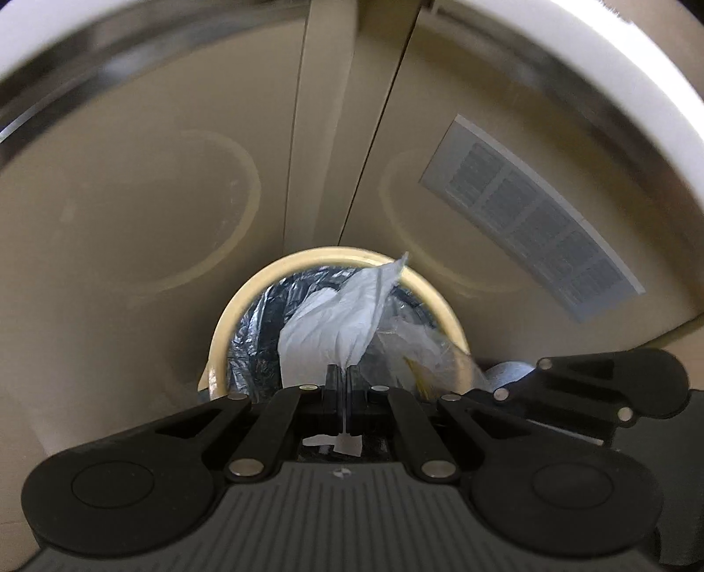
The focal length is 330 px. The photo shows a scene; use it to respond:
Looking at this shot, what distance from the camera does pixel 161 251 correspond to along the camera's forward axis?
0.220 metres

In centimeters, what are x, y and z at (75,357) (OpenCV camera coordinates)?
(-20.6, 5.0, 18.4)

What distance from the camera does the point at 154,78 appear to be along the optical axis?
118 millimetres

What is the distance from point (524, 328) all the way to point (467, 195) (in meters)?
0.177

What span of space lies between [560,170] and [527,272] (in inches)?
4.67

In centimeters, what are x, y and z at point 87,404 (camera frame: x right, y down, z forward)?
(-24.1, 10.4, 22.3)

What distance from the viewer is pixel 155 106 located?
0.133m

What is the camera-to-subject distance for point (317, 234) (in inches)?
19.68

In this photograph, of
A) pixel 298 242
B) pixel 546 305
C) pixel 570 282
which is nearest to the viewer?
pixel 570 282

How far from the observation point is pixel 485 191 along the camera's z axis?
10.34 inches

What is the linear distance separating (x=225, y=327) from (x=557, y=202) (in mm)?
335

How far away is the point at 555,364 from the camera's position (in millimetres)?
132

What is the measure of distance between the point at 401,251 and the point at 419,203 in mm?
87

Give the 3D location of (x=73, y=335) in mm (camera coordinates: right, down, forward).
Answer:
(-194, 31, 173)

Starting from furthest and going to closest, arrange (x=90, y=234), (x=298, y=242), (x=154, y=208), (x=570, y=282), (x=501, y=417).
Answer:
(x=298, y=242) > (x=570, y=282) > (x=154, y=208) > (x=90, y=234) > (x=501, y=417)

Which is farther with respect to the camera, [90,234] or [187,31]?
[90,234]

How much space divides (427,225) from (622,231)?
0.205 metres

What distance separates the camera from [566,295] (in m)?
0.271

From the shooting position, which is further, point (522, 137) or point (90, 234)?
point (522, 137)

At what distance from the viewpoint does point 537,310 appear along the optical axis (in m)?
0.313

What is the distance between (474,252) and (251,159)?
9.30 inches

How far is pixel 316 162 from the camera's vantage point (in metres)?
0.340

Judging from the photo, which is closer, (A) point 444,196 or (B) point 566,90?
(B) point 566,90
